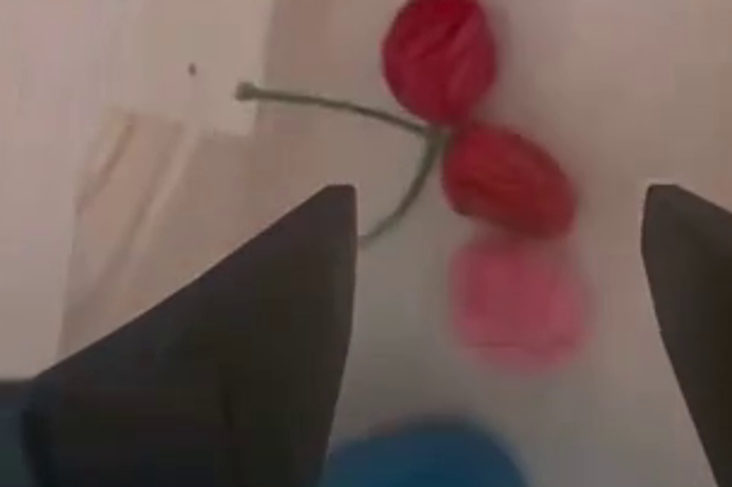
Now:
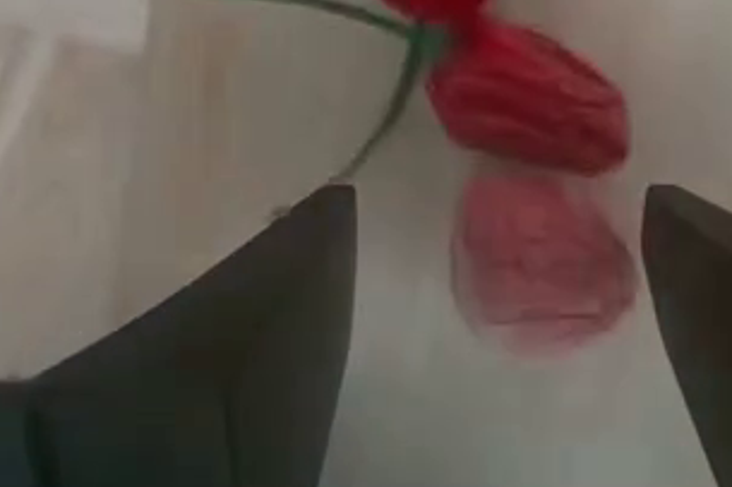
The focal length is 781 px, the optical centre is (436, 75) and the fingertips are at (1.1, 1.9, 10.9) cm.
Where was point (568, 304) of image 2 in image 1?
[527, 336]
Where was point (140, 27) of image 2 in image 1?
[250, 125]
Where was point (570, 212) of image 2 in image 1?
[531, 265]
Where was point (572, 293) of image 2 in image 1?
[530, 328]
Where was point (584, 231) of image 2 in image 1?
[541, 280]
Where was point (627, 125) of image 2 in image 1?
[573, 201]
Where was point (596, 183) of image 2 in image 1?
[551, 243]
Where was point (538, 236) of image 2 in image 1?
[509, 283]
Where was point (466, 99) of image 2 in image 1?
[461, 181]
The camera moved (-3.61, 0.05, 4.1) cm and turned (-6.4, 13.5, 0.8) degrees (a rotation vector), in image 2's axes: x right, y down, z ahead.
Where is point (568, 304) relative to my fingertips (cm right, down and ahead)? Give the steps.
Same point in image 1: (527, 336)
Lens distortion: small
Without the rotation = (527, 336) rotated by (6.4, -13.5, -0.8) degrees = (345, 242)
Shift in x = 345 - 568 = -223 px
Pixels from centre = 345 - 436 = -91 px
Depth = (focal length * move right - pixels from centre * move ahead) / shift = (781 * (-3.61) - (-91) * 4.1) / (-223) = (-2819.41 - (-373.1)) / (-223) = -2446.31 / (-223) = 11.0 cm
Right of the camera = (x - centre x) * depth / focal length = (568 - 436) * 11.0 / 781 = 1.9 cm
Down from the camera = (y - centre y) * depth / focal length = (304 - 75) * 11.0 / 781 = 3.2 cm
From the fingertips = (right, down, depth) - fingertips = (1.9, 3.2, 11.0) - (1.1, 1.9, 10.9) = (0.8, 1.3, 0.1) cm
If I closed now, would that point be between the fingertips? maybe
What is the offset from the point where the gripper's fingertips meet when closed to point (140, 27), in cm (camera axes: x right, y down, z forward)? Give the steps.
Same point in image 1: (250, 125)
Lens distortion: small
Without the rotation = (250, 125) rotated by (6.4, -13.5, -0.8) degrees = (40, 42)
Shift in x = 40 - 140 = -100 px
Pixels from centre = 40 - 436 = -396 px
Depth = (focal length * move right - pixels from centre * move ahead) / shift = (781 * (-3.61) - (-396) * 4.1) / (-100) = (-2819.41 - (-1623.6)) / (-100) = -1195.81 / (-100) = 12.0 cm
Right of the camera = (x - centre x) * depth / focal length = (140 - 436) * 12.0 / 781 = -4.5 cm
Down from the camera = (y - centre y) * depth / focal length = (27 - 75) * 12.0 / 781 = -0.7 cm
From the fingertips = (right, down, depth) - fingertips = (-4.5, -0.7, 12.0) - (1.1, 1.9, 10.9) = (-5.6, -2.6, 1.1) cm
If I closed now, would that point be between the fingertips? no
